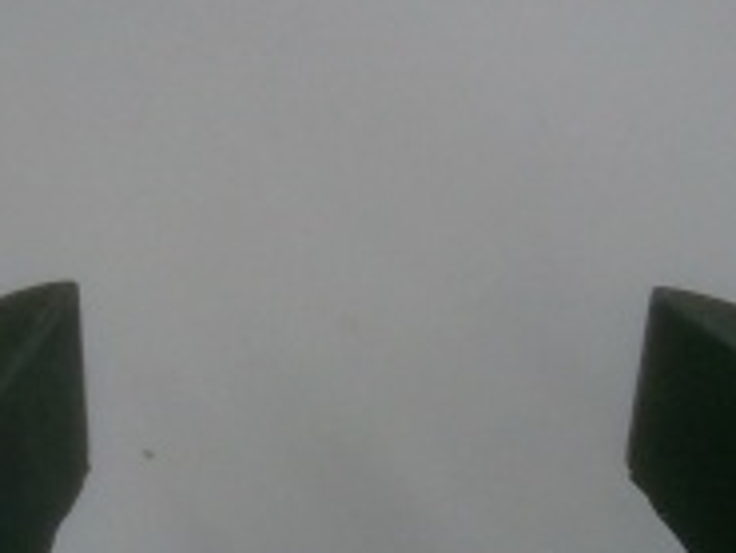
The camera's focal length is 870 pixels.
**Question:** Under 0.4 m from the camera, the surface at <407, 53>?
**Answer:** yep

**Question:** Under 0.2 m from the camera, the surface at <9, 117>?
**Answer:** nope

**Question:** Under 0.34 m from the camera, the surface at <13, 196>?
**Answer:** yep

